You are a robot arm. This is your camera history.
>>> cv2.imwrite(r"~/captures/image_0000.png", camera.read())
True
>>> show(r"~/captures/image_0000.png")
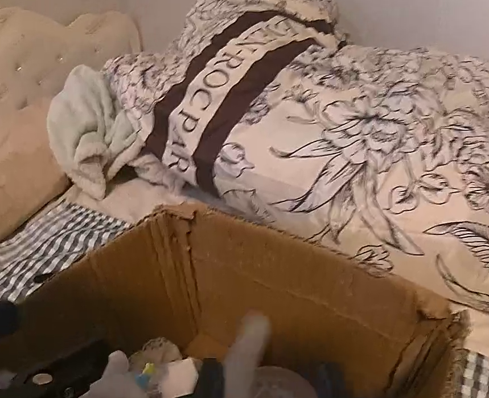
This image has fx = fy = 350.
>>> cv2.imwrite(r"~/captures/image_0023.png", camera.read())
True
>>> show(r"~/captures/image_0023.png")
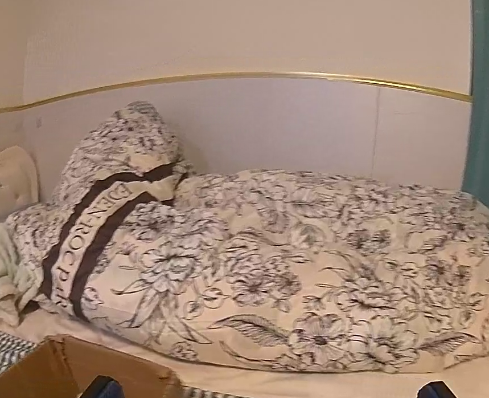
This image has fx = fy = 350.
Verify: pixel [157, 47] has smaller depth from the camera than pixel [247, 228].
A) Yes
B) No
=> B
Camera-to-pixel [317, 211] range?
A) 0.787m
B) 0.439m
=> A
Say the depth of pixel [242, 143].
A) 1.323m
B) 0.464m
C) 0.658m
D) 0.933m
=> A
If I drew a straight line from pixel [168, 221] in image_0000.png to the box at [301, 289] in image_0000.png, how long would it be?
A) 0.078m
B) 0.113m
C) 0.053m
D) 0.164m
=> B
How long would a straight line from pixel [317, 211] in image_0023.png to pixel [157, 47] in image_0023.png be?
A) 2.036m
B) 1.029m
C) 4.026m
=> B
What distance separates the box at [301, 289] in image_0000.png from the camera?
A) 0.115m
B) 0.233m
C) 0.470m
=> B
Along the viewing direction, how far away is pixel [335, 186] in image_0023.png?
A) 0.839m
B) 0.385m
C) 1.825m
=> A
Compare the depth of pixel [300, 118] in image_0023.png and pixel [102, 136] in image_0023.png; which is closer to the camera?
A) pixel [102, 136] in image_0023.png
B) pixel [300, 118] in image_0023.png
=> A
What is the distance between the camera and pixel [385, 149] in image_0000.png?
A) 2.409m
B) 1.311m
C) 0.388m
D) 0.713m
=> C
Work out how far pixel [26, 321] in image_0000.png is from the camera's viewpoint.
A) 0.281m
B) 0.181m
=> B
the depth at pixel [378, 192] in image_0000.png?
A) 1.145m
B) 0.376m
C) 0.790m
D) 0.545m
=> B
